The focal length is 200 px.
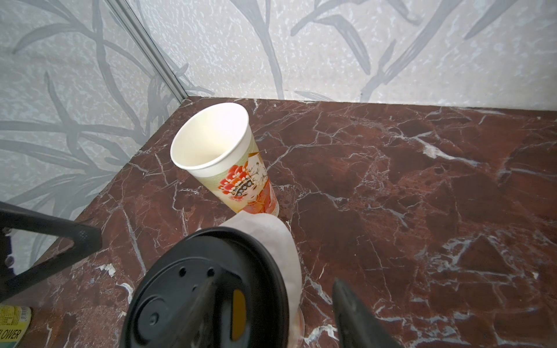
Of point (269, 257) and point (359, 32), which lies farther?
point (359, 32)

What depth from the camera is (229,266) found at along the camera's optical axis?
9.8 cm

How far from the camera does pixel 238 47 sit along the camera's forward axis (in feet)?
1.542

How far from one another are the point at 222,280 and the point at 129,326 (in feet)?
0.177

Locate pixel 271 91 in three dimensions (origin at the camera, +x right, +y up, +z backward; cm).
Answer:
(0.0, 20.9, -52.4)

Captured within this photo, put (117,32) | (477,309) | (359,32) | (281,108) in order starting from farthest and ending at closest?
(117,32)
(281,108)
(359,32)
(477,309)

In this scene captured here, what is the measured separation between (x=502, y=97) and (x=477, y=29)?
0.382 feet

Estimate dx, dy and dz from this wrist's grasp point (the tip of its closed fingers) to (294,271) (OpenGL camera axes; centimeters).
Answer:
(1.2, 0.0, -1.7)

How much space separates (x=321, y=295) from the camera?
83 mm

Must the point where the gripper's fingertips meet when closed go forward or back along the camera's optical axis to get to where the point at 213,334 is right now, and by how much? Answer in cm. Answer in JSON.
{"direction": "back", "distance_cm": 2.8}

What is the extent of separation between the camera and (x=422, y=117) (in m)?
0.341

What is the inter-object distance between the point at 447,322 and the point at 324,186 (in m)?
0.197

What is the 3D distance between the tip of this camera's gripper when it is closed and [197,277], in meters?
0.039

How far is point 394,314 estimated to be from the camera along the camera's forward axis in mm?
212

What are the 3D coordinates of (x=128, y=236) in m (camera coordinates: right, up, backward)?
(-0.287, -0.114, -0.391)

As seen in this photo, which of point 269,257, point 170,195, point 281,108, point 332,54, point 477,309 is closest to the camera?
point 269,257

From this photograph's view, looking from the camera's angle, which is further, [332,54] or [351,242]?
[332,54]

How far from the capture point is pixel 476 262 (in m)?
0.216

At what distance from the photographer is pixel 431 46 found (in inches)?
12.43

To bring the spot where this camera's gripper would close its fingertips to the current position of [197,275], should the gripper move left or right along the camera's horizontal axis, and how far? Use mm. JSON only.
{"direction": "left", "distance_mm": 39}

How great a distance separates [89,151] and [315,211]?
611 mm

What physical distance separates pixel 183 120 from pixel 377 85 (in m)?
0.517

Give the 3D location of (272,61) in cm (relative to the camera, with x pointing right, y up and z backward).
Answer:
(0.1, 24.8, -45.8)

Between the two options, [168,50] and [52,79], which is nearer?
[52,79]

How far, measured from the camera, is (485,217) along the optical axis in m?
0.235

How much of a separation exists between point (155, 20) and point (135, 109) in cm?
23.8

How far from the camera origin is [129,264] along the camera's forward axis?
353 mm
